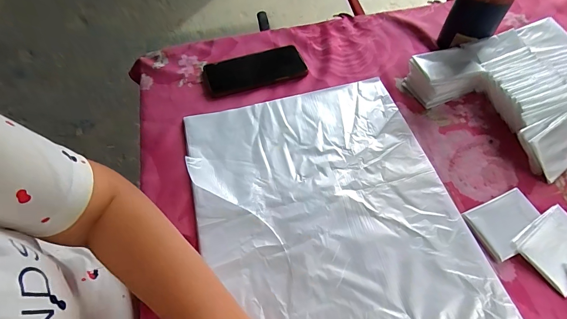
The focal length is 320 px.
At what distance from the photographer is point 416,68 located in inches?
19.04

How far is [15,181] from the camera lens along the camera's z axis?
0.712 feet

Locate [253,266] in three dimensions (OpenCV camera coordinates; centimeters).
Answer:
(-3.3, 11.8, 35.0)

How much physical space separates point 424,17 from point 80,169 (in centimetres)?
60.8

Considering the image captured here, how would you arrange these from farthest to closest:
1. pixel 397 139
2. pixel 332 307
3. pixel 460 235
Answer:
pixel 397 139 > pixel 460 235 > pixel 332 307

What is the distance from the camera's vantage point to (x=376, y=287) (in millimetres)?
337

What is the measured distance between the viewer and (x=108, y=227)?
0.269 meters

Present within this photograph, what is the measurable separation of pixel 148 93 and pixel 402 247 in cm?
44.1

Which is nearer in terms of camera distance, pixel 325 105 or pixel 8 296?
pixel 8 296

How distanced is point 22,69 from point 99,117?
402 millimetres

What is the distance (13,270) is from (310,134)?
13.30 inches

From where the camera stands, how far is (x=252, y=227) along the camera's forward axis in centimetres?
37.5

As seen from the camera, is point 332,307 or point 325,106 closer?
point 332,307

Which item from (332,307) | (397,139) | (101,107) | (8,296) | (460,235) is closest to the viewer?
(8,296)

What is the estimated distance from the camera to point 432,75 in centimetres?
46.0

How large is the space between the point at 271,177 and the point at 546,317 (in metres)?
0.328

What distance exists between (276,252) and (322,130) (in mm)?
185

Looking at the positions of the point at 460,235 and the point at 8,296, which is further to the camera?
the point at 460,235

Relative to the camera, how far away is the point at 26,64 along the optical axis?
136.8 centimetres

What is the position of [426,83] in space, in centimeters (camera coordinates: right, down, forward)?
(21.1, -11.2, 46.7)

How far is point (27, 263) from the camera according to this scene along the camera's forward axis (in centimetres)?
21.3

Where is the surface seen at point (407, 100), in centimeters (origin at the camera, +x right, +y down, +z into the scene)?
(19.0, -9.0, 48.7)

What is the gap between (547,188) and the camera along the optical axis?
0.400 m
